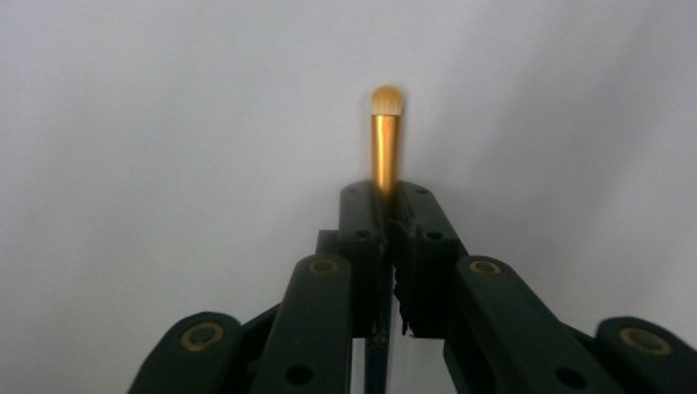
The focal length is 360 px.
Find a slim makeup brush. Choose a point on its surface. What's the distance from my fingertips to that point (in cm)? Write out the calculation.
Where the fingertips would meet: at (376, 217), depth: about 11.2 cm
Slim makeup brush: at (388, 102), depth: about 10.1 cm
Ahead = object depth - fingertip depth = 10.1 - 11.2 = -1.1 cm
Right of the fingertips: about 0.3 cm
Down from the fingertips: about -3.3 cm
Straight-line distance = sqrt(ahead^2 + right^2 + down^2) = sqrt((-1.1)^2 + 0.3^2 + (-3.3)^2) = 3.5 cm
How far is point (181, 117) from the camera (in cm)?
10.7
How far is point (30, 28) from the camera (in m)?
0.103
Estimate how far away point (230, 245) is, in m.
0.113
